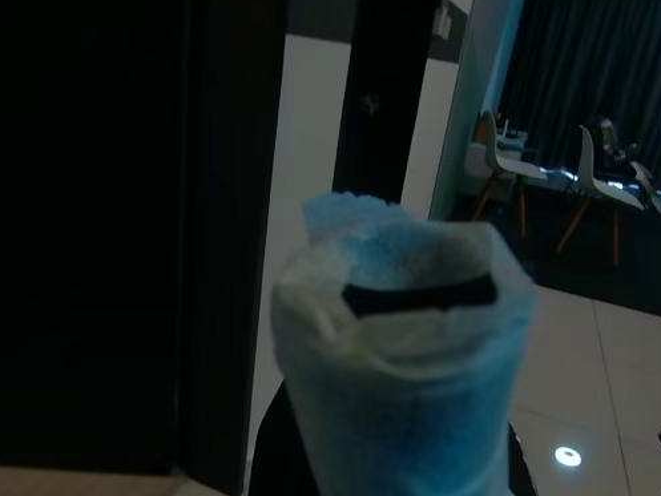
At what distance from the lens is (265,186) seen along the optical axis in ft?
3.062

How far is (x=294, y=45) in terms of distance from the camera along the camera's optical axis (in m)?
0.901

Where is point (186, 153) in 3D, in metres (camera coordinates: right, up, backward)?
(-0.250, 0.165, -0.949)

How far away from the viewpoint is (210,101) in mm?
908

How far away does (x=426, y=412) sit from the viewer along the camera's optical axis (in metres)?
0.116

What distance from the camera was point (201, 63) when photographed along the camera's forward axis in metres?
0.889

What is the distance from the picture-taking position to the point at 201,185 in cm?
96.2

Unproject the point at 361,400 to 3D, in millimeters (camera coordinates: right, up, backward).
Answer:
(7, -34, -118)

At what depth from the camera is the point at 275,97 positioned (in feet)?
2.910

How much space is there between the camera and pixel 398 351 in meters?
0.120

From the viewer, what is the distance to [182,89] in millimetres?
905
